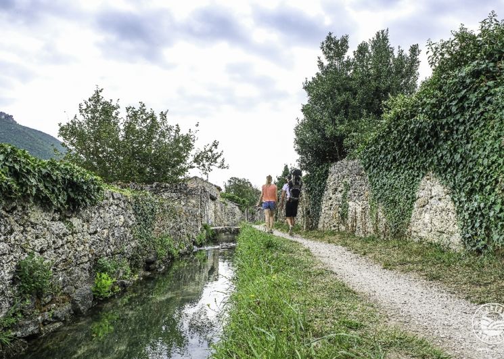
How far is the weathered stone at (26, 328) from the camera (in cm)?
439.5
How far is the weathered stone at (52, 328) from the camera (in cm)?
477.9
